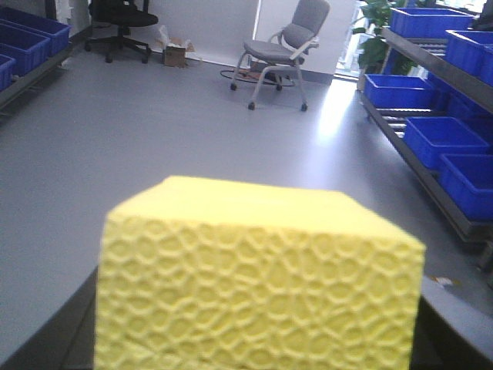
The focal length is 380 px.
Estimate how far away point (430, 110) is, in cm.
297.6
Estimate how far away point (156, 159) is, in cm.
221.2
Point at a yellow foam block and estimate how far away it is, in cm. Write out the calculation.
Pixel: (257, 277)
Endpoints: (98, 272), (422, 272)
Span in pixels = 422 - 98 = 324 px
True span: about 5.9 cm
Depth = focal length * true span / span in pixels = 380 * 5.9 / 324 = 6.9 cm
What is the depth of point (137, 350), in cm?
6.8
